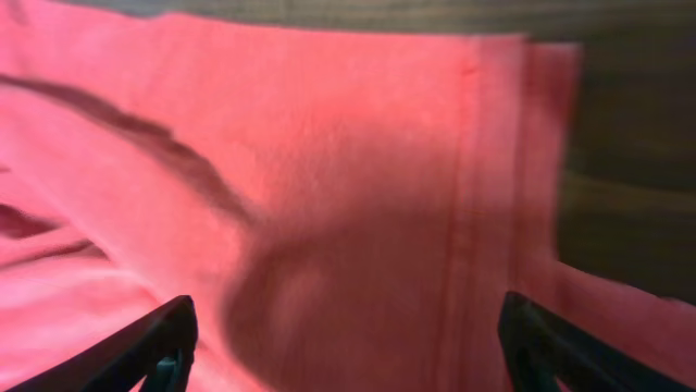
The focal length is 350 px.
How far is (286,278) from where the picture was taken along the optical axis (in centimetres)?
14.0

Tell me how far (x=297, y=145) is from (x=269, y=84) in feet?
0.11

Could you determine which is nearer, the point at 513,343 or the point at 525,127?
the point at 513,343

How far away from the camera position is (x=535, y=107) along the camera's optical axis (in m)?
0.13

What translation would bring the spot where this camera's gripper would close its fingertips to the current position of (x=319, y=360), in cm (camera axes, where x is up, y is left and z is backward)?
(-2.6, 0.9, -3.4)

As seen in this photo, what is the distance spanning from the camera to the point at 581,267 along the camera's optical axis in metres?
0.11

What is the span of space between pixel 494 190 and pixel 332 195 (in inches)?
2.37

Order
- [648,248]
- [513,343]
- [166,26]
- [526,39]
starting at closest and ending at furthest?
[513,343] → [648,248] → [526,39] → [166,26]

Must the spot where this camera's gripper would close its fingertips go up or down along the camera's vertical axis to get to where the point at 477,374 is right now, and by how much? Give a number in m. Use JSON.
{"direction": "down", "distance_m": 0.024}

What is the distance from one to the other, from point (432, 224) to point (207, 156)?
105 millimetres

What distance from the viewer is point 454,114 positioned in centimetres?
13.4

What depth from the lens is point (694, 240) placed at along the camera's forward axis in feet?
0.35

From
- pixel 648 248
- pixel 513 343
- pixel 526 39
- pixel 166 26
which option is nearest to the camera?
pixel 513 343

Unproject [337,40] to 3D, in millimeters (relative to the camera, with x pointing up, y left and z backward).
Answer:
(67, 3, -153)

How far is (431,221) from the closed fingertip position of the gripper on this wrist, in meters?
0.05

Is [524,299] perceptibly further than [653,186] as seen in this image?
No

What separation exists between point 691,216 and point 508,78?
0.237ft

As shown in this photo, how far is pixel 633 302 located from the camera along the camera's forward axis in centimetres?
10.9

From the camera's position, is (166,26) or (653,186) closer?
(653,186)

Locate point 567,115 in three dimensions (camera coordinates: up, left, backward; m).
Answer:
(0.028, -0.079, -0.125)

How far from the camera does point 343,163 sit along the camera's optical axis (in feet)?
0.47

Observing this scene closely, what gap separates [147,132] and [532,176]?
0.572 ft

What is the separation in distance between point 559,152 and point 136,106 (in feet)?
0.63

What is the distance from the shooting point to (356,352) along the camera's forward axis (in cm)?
12.6

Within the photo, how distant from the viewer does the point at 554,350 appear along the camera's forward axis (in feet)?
0.23

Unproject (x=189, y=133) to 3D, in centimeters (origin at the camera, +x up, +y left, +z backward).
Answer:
(2.9, 7.4, -16.8)

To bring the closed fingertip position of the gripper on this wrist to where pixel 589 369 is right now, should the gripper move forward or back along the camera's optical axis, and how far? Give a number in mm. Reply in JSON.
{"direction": "back", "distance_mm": 34}
